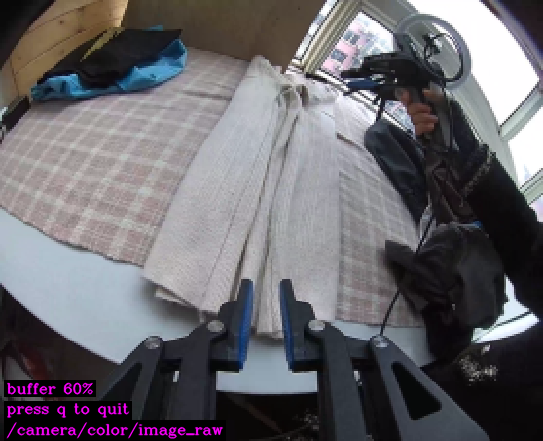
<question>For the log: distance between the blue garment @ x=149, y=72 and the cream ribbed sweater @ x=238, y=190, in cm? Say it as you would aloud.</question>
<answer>thirty-one centimetres</answer>
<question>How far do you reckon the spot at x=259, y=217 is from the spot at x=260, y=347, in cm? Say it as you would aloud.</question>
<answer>twelve centimetres</answer>
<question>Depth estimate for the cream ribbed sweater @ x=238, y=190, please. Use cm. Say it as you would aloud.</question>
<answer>twenty centimetres</answer>
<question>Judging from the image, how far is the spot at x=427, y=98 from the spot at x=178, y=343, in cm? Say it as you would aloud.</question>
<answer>thirty-four centimetres</answer>
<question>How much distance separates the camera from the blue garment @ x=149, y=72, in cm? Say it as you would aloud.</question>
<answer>twenty-five centimetres</answer>
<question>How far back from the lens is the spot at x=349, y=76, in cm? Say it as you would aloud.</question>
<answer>twenty-eight centimetres</answer>
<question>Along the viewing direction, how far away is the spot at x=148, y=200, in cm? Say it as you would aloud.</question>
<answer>eighteen centimetres</answer>
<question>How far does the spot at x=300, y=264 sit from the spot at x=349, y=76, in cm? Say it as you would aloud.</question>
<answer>thirty-three centimetres</answer>
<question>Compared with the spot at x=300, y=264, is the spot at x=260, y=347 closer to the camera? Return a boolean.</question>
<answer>true</answer>
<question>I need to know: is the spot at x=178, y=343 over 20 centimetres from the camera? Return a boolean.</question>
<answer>false</answer>
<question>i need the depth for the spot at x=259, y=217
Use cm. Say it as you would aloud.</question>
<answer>twenty-one centimetres</answer>
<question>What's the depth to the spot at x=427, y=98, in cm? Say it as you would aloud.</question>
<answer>seventeen centimetres</answer>
